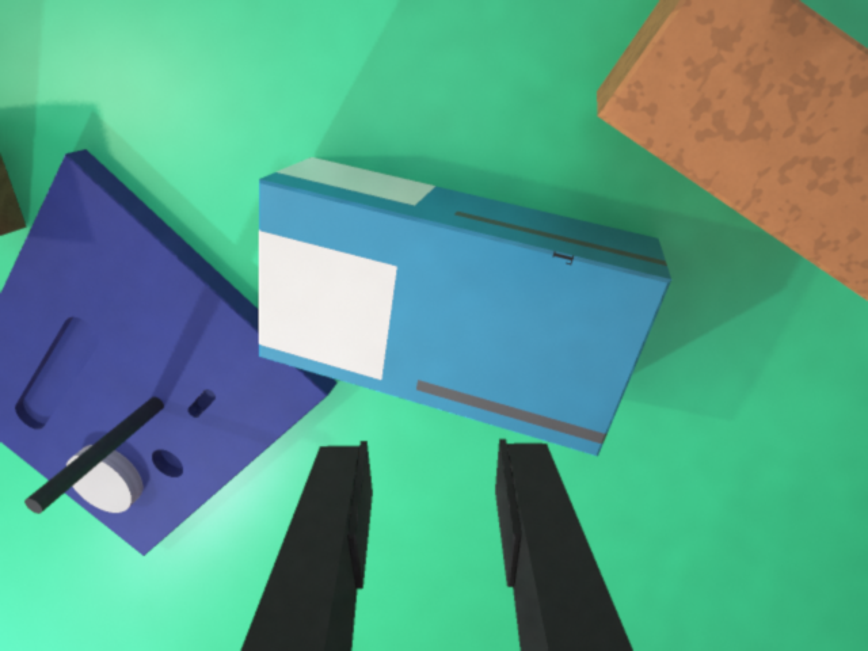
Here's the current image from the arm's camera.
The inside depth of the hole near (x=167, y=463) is 6 millimeters.
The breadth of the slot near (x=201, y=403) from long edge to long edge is 6 millimeters.
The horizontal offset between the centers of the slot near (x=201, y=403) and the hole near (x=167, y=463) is 46 millimeters.
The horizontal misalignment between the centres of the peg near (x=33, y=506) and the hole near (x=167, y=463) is 34 millimeters.
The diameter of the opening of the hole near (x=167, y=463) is 16 millimeters.
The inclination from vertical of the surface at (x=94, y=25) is 90°.
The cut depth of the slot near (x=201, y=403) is 6 millimeters.
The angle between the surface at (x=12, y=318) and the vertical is 90°.
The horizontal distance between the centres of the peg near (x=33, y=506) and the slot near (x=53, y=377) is 52 millimeters.
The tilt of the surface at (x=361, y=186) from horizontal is 90°.
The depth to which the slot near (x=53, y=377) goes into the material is 4 millimeters.
